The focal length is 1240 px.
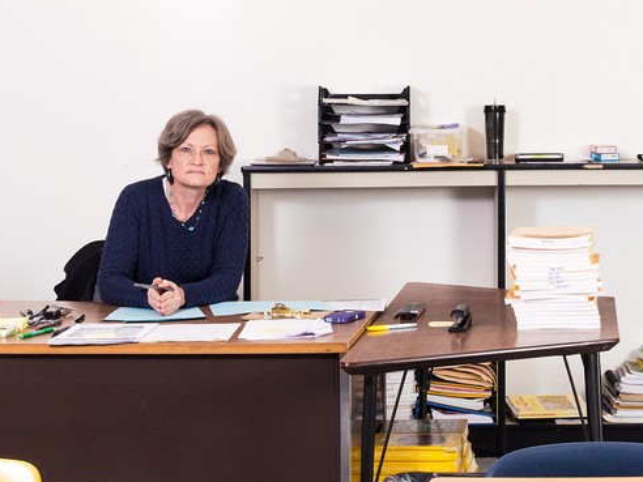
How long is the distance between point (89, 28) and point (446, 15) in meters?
1.56

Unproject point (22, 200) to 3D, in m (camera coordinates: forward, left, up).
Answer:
(5.64, 1.31, 0.18)

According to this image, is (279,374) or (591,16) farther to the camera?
(591,16)

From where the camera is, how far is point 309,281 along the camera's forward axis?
561 cm

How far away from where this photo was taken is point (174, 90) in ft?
18.2

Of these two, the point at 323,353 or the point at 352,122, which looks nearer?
the point at 323,353

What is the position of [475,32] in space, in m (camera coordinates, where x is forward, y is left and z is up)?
(5.41, -0.67, 0.92)

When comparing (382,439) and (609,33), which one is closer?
(382,439)

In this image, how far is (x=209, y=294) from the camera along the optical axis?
4234 mm

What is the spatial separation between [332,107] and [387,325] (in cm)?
161

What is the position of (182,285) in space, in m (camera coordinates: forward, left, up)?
(4.40, 0.48, -0.15)

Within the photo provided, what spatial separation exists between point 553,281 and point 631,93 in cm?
209

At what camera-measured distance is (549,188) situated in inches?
215

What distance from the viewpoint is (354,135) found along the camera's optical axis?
202 inches

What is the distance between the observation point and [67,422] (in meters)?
3.65

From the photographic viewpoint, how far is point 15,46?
18.3 feet

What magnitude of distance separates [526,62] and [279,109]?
1104mm

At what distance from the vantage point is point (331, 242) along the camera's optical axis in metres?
5.60

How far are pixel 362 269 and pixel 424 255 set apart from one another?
284mm

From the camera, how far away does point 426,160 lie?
5160 millimetres

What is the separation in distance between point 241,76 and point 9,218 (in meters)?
1.21
